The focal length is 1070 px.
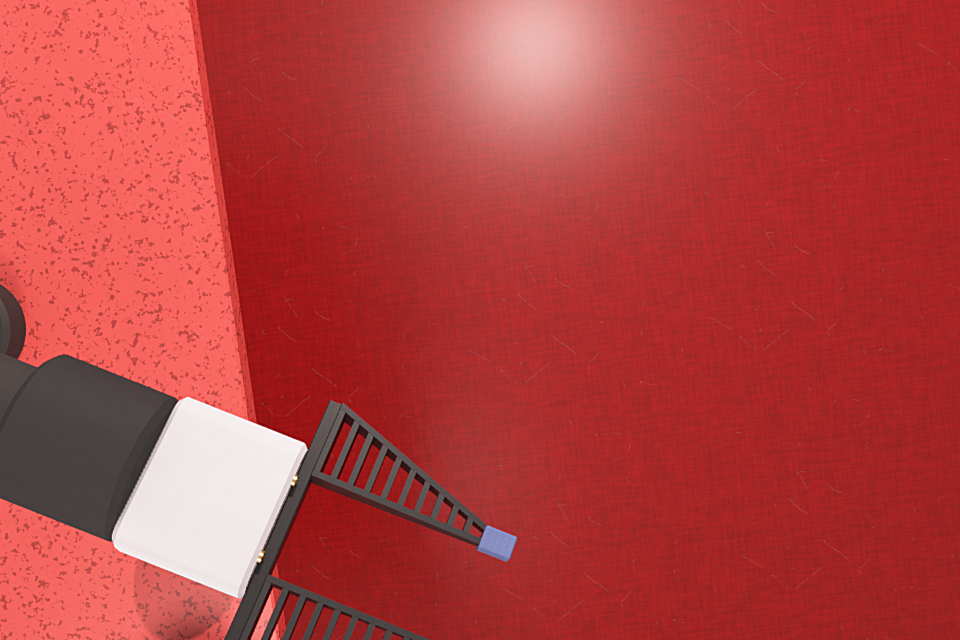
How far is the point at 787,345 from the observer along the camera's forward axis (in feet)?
4.944

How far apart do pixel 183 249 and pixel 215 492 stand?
0.404 m

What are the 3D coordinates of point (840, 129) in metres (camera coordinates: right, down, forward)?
(0.506, -0.268, 1.502)

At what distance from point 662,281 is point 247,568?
113.9cm

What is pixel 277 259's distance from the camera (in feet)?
4.939

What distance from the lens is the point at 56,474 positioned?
42.3cm

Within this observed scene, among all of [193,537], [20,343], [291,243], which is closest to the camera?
[193,537]

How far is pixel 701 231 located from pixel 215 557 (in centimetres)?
117.2

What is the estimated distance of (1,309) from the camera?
776 millimetres

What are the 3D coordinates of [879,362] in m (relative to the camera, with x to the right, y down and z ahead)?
(0.563, 0.060, 1.507)

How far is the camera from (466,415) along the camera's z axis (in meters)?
1.509

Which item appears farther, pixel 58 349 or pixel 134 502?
pixel 58 349

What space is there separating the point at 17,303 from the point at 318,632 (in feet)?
2.800

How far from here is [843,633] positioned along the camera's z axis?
4.967 ft

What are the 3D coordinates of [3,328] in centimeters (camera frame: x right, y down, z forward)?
(-34.5, 0.6, 77.5)

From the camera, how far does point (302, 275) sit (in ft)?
4.940

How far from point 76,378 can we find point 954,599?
4.631 ft

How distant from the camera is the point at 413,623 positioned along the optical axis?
151.4 centimetres

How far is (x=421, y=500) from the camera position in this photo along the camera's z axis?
0.461m

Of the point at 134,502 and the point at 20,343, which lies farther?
the point at 20,343

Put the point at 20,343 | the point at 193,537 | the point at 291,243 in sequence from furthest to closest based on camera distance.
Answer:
the point at 291,243, the point at 20,343, the point at 193,537

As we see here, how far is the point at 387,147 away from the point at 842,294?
67.3 cm

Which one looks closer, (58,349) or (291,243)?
(58,349)
